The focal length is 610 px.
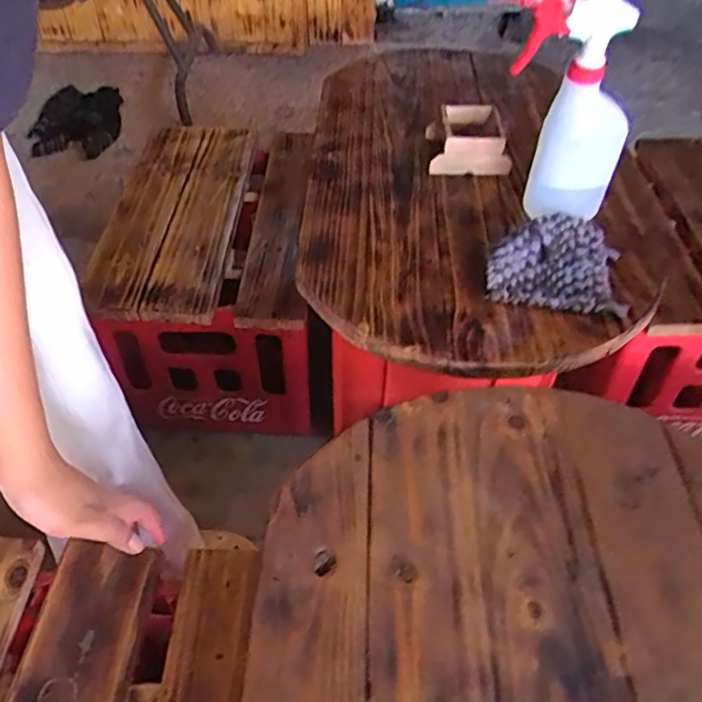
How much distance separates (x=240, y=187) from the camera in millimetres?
873

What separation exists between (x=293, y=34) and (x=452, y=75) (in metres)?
0.84

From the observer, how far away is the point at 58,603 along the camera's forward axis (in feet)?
1.55

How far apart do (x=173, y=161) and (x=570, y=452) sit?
0.71 meters

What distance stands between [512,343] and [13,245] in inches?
16.23

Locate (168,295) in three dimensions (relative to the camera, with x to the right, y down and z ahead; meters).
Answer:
(-0.219, -0.066, 0.719)

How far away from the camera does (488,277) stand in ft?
1.97

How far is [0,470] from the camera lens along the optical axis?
406mm

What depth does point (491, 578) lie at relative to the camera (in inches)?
16.20

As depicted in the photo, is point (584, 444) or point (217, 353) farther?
point (217, 353)

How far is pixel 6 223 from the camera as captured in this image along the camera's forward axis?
36.6cm

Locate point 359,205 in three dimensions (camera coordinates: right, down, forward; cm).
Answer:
(0.8, -16.4, 70.1)

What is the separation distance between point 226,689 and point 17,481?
216mm

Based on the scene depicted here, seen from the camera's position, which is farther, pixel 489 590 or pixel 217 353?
pixel 217 353

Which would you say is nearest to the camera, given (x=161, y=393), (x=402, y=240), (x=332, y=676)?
(x=332, y=676)

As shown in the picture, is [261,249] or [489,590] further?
[261,249]

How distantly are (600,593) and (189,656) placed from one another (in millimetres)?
305

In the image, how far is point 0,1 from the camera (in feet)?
0.97

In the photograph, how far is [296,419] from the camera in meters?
0.89

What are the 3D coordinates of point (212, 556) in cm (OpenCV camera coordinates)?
(-12.0, 17.7, 51.1)

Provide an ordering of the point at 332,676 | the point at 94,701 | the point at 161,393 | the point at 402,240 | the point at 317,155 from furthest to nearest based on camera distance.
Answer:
the point at 161,393
the point at 317,155
the point at 402,240
the point at 94,701
the point at 332,676

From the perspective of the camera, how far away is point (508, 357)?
0.56 m

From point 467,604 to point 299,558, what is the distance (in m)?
0.12
